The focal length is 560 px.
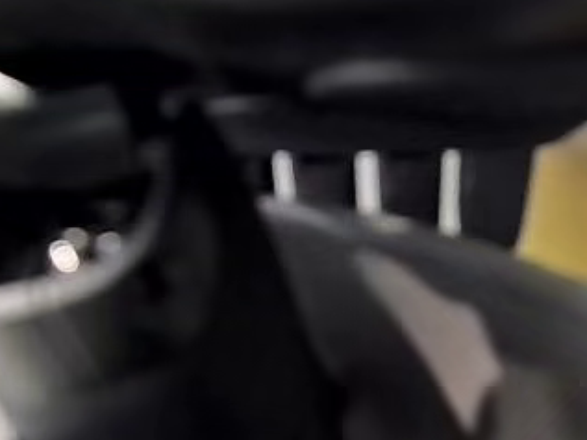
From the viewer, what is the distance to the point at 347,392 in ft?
0.305

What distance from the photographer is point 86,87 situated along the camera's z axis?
58 millimetres

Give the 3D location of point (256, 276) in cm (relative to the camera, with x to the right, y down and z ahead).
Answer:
(-0.4, 0.6, 6.3)

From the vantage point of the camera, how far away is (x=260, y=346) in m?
0.063

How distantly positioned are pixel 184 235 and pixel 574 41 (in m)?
0.044

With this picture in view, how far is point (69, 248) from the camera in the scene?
59 mm

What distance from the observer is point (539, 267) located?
0.342ft

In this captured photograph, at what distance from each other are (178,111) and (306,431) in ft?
0.134

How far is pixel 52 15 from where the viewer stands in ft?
0.178

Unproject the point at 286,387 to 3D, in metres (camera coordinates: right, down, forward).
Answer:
(-0.001, 0.020, 0.067)

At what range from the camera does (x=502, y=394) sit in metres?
0.095

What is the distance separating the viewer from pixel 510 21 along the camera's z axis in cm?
5.2

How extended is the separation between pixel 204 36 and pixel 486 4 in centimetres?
2.6

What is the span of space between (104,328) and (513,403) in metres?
0.072

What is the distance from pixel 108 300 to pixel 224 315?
0.011 meters

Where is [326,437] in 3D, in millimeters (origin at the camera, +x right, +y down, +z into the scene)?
(4, 29, 73)

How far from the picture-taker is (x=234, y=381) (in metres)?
0.061
